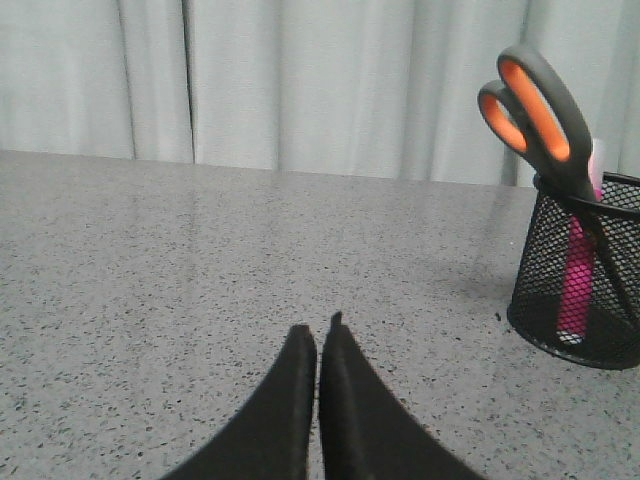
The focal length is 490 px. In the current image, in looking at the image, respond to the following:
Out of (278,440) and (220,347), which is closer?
(278,440)

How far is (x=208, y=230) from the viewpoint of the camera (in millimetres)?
428

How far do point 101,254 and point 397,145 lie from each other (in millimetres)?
381

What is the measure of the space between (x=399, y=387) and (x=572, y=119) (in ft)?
0.527

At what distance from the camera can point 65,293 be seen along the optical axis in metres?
0.317

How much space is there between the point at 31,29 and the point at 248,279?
42.8 cm

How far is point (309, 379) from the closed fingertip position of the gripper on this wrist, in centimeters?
2.9

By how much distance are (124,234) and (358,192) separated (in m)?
0.264

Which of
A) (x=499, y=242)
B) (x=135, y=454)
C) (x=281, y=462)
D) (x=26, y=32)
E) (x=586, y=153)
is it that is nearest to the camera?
(x=281, y=462)

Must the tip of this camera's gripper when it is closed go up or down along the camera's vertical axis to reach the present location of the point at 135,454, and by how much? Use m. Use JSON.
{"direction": "down", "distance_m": 0.064}

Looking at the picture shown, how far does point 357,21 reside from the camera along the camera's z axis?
570 mm

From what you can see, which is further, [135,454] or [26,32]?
[26,32]

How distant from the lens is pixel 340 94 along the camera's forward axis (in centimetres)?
60.6

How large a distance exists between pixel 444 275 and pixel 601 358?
0.123m

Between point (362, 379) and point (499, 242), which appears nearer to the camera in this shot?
point (362, 379)

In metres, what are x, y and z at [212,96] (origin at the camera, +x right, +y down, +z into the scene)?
(-0.128, -0.147, 0.588)

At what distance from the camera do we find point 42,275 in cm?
33.6

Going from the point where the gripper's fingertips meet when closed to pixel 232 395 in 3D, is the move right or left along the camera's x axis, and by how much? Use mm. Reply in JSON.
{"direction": "left", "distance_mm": 42}

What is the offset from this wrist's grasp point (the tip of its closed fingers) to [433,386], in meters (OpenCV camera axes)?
(0.059, 0.054, 0.142)

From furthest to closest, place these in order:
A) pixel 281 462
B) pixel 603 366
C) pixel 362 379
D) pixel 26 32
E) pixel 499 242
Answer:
pixel 26 32
pixel 499 242
pixel 603 366
pixel 362 379
pixel 281 462

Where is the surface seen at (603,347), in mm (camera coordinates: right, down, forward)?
(161, 73, 284)

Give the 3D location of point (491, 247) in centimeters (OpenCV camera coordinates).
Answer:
(15.3, 2.5, 44.4)

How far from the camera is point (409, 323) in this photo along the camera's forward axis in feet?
1.026

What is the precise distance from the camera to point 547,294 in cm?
29.2

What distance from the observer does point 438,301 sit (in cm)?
34.3

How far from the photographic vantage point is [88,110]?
1.942ft

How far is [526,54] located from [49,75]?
0.537m
